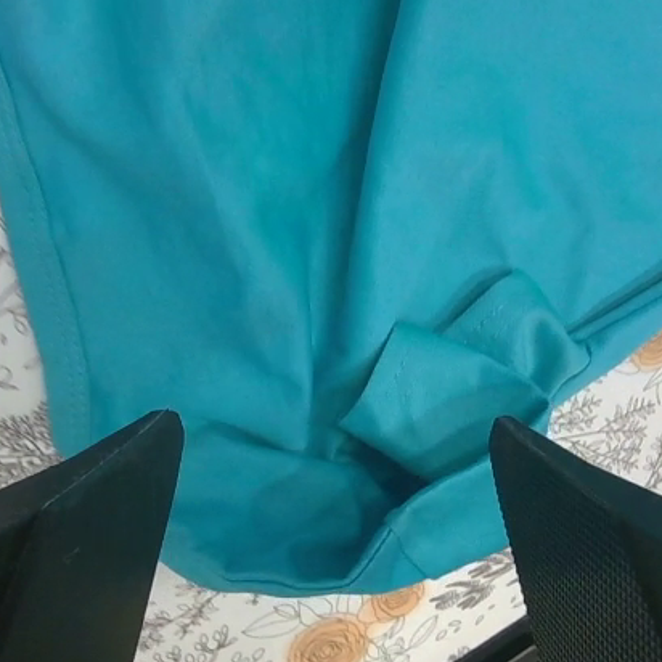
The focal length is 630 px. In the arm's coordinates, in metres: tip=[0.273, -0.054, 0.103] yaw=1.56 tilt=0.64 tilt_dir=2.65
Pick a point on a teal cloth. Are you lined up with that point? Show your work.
Teal cloth: at (346, 211)
Spot straight below the gripper: (263, 343)
Error right in the image ≈ 0.033 m
Error up in the image ≈ 0.042 m
Image right, in the arm's axes = (cos(yaw), sin(yaw)) = (cos(1.56), sin(1.56)) = (0.011, 1.000)
Image up, in the arm's axes = (-sin(yaw), cos(yaw)) = (-1.000, 0.011)
Move = error right × image right + error up × image up = 0.033 × (0.011, 1.000) + 0.042 × (-1.000, 0.011) = (-0.042, 0.033) m
New position = tip + move = (0.273, -0.054) + (-0.042, 0.033) = (0.231, -0.021) m
Distance to move = √((-0.042)² + 0.033²) = 0.053 m
Lined up (within 0.02 m)? 0.053 ≥ 0.02, so no
